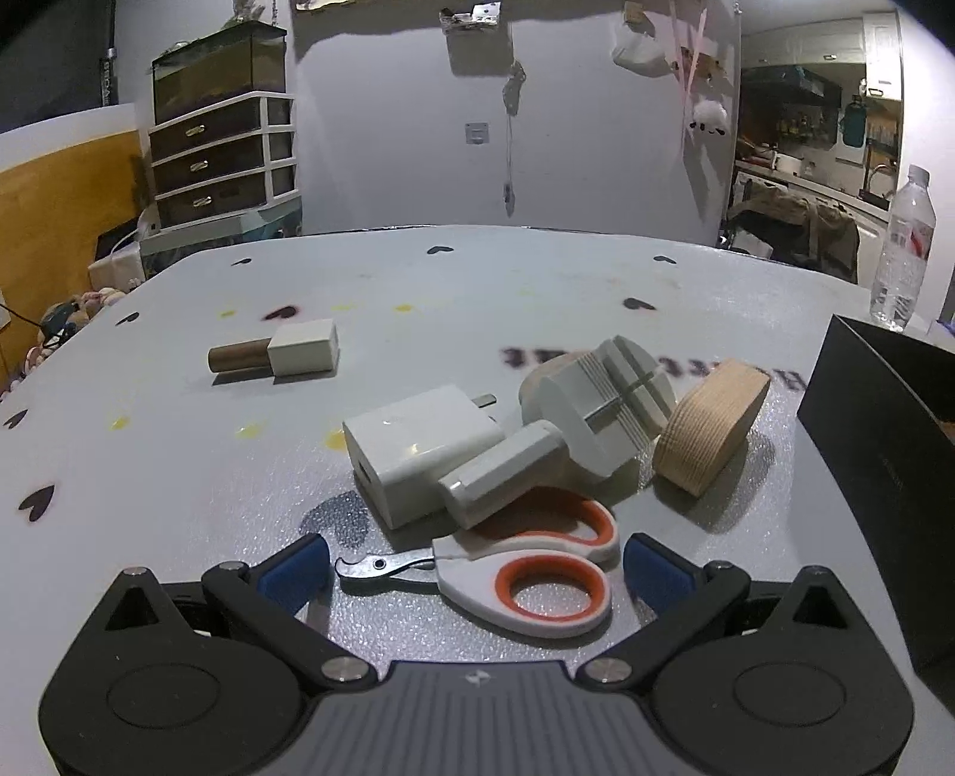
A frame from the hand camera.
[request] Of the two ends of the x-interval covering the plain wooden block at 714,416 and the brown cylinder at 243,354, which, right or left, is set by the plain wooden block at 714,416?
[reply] right
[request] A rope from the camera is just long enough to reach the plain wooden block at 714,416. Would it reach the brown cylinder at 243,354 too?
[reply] no
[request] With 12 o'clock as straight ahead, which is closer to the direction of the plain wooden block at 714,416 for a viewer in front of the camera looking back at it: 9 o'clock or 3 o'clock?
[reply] 9 o'clock
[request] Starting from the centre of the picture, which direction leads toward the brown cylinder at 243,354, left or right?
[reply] left
